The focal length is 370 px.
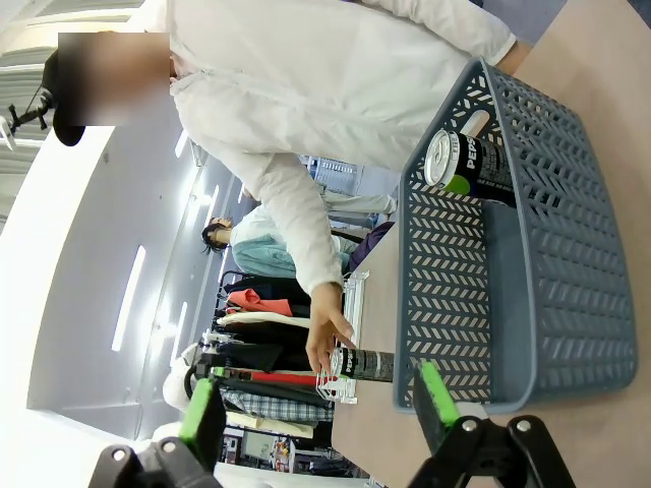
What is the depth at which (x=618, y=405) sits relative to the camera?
23.2 centimetres

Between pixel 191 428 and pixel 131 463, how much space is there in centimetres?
2.4

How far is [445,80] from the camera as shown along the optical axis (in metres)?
0.554

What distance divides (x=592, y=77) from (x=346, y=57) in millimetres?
382

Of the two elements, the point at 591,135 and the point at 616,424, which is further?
the point at 591,135

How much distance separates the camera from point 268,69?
571 mm

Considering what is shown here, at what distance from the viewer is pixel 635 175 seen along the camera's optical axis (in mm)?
260

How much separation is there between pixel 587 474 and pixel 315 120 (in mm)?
649

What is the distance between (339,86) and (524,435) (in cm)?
60.4

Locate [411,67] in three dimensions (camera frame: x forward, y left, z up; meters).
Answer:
(0.546, -0.150, 0.309)

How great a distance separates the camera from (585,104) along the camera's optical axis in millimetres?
343

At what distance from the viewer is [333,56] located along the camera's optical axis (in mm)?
551

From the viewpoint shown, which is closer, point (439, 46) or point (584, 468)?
point (584, 468)

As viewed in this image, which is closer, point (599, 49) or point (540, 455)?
point (540, 455)

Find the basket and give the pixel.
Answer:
(570, 254)

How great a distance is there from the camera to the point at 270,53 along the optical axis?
55.0cm

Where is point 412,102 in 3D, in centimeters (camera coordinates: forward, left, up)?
(58.5, -15.8, 26.2)

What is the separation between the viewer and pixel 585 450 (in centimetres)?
25.6
